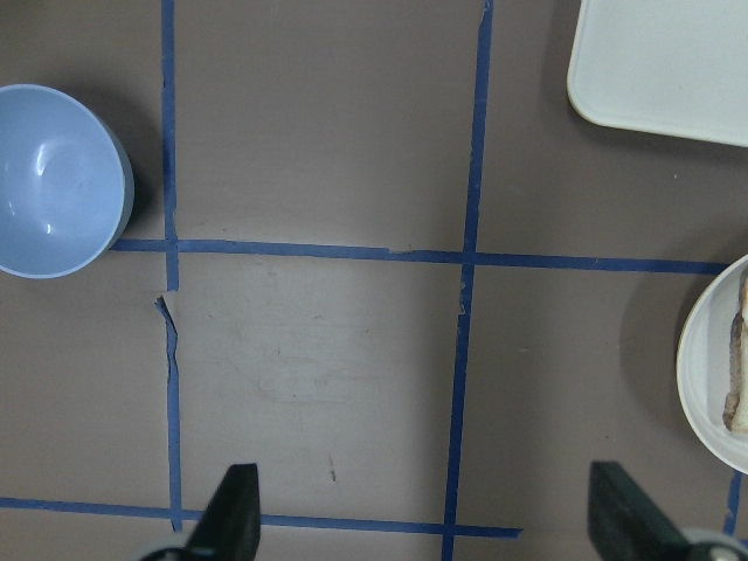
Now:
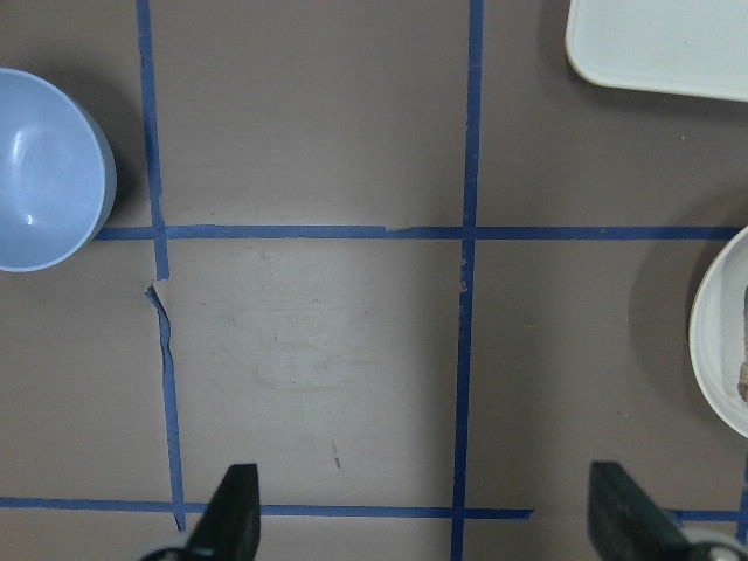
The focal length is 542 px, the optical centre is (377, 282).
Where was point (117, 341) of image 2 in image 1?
[125, 349]
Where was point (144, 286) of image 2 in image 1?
[154, 297]
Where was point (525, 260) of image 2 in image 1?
[522, 286]
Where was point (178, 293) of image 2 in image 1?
[186, 305]
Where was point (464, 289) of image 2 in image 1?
[462, 311]
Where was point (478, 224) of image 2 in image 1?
[478, 251]
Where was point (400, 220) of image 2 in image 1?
[403, 243]
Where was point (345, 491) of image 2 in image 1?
[339, 504]
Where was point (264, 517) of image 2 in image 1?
[262, 523]
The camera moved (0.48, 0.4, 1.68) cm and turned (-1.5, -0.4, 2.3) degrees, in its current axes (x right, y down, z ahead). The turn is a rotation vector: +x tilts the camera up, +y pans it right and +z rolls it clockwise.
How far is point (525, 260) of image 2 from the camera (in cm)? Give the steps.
In image 1: (522, 286)
Lens distortion: small
With the camera's turn undone = (522, 286) rotated by (1.5, 0.4, -2.3) degrees = (526, 266)
Disparity in y = 266 - 260 = 6 px, too small to triangulate
Depth ~ 41.8 cm
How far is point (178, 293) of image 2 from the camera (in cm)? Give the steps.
In image 1: (186, 305)
Lens distortion: small
With the camera's turn undone = (186, 305) rotated by (1.5, 0.4, -2.3) degrees = (191, 298)
Disparity in x = 191 - 178 = 13 px
Pixels from centre = 191 - 377 = -186 px
Depth = (focal length * move right - pixels from centre * move ahead) / disparity = (542 * 0.48 - (-186) * 1.68) / 13 = (260.16 - (-312.48)) / 13 = 572.64 / 13 = 44.0 cm
